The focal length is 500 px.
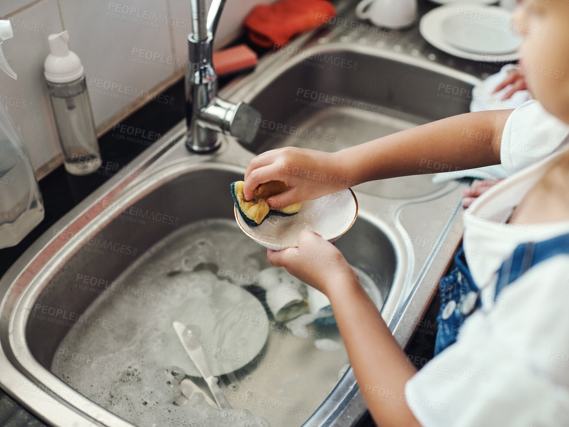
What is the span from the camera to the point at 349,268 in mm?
618

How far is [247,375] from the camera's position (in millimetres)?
791

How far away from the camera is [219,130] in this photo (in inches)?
36.3

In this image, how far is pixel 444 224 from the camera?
0.87 meters

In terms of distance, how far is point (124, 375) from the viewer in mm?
759

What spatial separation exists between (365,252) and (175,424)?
43cm

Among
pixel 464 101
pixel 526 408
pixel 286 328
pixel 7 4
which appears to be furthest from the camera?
pixel 464 101

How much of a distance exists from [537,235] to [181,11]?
2.84 feet

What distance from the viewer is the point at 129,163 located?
3.02 ft

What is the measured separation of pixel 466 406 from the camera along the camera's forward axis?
1.43ft

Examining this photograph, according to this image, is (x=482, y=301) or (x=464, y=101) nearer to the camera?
(x=482, y=301)

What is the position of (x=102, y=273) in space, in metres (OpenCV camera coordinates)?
(-0.31, 0.10, 0.85)

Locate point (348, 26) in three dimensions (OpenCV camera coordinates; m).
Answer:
(0.17, -0.49, 1.32)

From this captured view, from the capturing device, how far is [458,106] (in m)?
1.19

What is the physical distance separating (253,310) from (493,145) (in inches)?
18.4

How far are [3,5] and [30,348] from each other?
48cm

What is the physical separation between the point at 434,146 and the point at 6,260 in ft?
2.14

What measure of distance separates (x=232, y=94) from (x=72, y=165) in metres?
0.37

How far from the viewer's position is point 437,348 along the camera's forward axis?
2.15 feet

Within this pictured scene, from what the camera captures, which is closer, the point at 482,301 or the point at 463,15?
the point at 482,301

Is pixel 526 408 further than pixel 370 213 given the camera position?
No

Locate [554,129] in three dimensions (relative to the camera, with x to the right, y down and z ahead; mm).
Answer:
(328, -102, 615)

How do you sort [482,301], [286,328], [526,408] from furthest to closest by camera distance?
[286,328] → [482,301] → [526,408]
